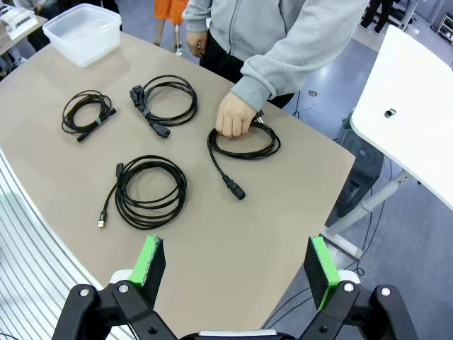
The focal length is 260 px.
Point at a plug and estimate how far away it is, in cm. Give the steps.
Pixel: (233, 187)
Edge pixels: (223, 176), (244, 197)
Apparent span = sqrt((244 - 223)^2 + (197 - 176)^2) = 30 px
Actual span ≈ 6.2 cm
Depth = focal length * actual span / apparent span = 260 * 6.2 / 30 = 53.7 cm
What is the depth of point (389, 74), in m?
0.848
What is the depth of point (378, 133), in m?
0.673
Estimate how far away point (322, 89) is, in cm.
205.0
